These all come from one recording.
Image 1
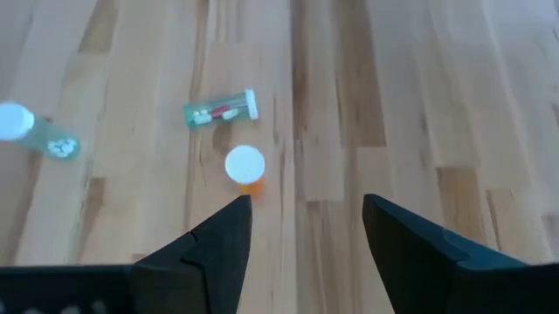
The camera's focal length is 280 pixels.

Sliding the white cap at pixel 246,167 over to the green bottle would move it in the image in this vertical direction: up.
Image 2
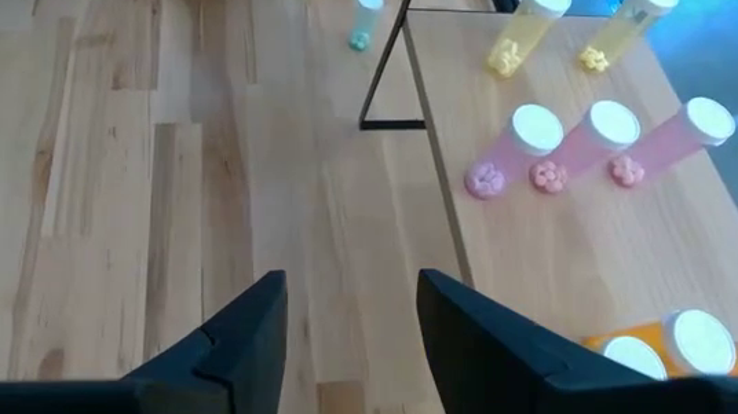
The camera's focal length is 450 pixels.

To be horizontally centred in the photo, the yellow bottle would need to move left.
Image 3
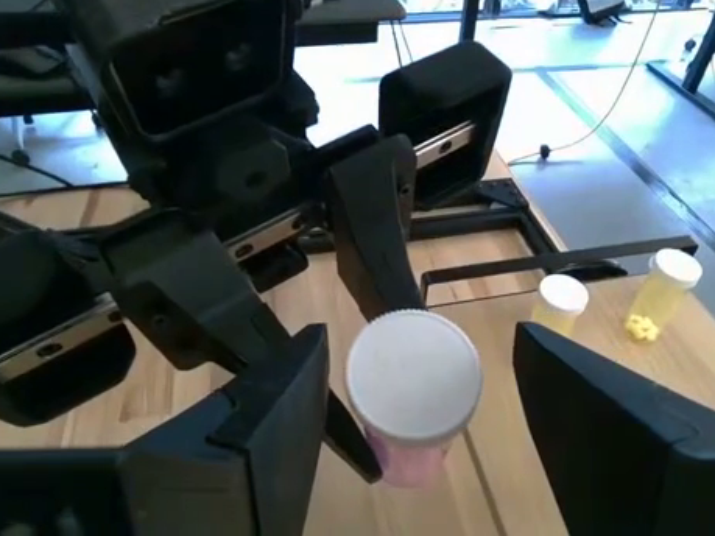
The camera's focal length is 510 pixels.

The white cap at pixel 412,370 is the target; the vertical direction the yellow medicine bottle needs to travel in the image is down.
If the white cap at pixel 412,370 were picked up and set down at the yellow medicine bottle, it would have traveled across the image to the right.
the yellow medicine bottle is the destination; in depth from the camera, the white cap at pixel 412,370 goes farther
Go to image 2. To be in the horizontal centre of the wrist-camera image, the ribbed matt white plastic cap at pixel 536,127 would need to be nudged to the left.
